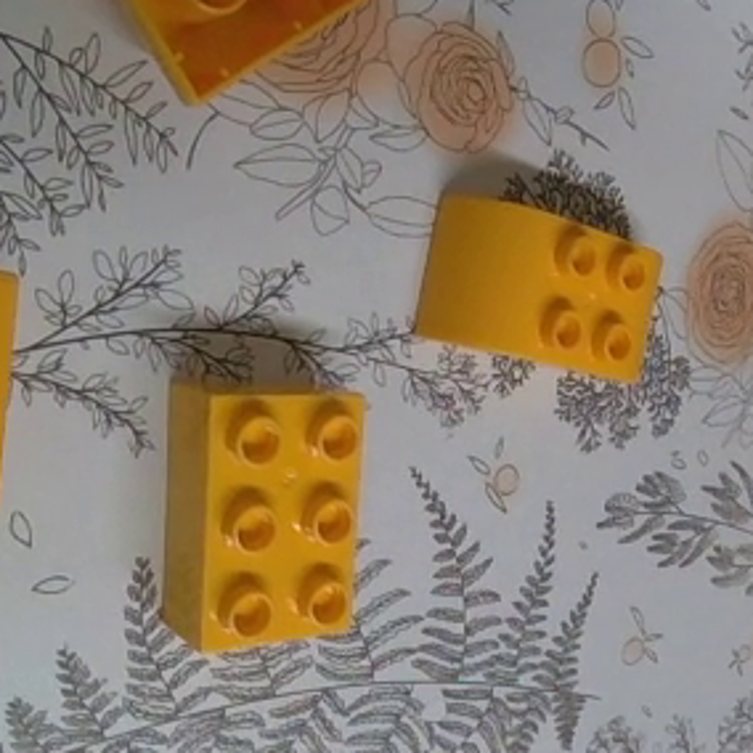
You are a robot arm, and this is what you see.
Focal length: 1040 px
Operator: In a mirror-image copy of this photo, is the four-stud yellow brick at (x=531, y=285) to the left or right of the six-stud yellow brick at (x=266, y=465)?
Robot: left
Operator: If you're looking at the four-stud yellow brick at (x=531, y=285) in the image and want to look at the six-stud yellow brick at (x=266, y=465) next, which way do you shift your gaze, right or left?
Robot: left
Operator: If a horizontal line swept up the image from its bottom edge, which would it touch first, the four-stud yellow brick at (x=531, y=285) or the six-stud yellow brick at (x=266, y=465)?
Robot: the six-stud yellow brick
